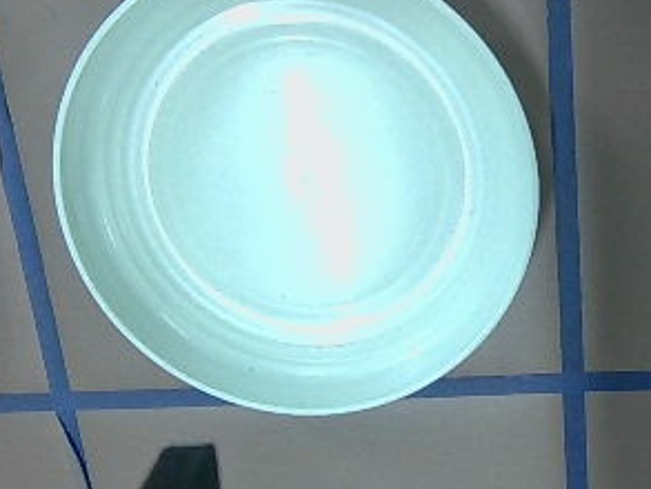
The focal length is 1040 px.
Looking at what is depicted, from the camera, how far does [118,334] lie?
0.49m

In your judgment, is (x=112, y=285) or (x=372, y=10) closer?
(x=372, y=10)

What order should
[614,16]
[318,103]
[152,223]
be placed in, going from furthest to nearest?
1. [152,223]
2. [318,103]
3. [614,16]

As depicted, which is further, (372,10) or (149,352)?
(149,352)

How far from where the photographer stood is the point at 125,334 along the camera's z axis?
1.491ft

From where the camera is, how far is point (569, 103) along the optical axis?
0.41 meters

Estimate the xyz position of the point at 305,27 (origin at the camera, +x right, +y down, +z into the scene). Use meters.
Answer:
(-0.008, -0.086, 0.413)

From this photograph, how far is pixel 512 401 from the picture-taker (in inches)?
18.30

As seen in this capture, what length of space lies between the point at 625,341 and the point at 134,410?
0.750ft

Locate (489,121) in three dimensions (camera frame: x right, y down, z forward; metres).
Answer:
(0.065, -0.049, 0.406)

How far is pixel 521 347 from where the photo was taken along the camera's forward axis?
17.89 inches

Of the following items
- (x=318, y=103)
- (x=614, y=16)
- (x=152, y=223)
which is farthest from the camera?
(x=152, y=223)

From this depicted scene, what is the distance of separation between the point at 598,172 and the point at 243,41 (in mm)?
154

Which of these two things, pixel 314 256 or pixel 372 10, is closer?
pixel 372 10

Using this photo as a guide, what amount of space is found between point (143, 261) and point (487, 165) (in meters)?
0.15

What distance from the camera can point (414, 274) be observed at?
0.44 metres

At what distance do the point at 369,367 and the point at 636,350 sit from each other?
0.384 feet

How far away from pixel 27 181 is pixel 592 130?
244 millimetres

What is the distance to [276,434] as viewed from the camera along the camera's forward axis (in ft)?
1.62

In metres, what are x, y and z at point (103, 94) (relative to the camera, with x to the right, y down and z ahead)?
(-0.088, -0.060, 0.430)

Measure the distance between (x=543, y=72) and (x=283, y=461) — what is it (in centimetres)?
21.9

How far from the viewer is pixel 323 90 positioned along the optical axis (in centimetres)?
42.3

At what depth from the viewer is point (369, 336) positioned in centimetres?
45.2
